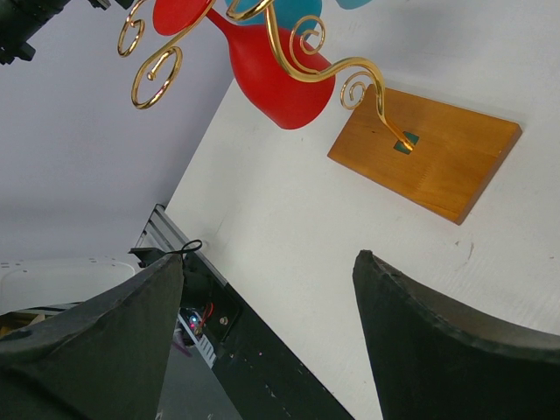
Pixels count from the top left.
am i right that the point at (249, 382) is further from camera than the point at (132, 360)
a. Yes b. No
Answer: a
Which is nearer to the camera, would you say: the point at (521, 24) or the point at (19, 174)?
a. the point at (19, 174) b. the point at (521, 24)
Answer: b
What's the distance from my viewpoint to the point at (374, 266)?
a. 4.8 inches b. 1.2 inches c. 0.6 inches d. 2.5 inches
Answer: a
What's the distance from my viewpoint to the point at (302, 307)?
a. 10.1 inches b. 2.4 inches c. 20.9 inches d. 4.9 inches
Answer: c
